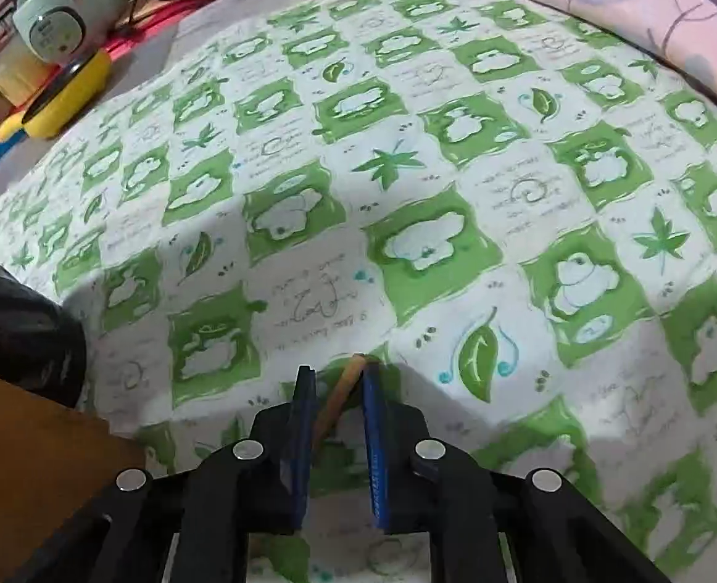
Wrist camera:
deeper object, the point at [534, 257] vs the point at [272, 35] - the point at [272, 35]
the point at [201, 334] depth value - 13.4 centimeters
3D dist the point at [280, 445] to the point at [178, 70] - 29.8 centimeters
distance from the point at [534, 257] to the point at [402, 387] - 6.1 centimeters
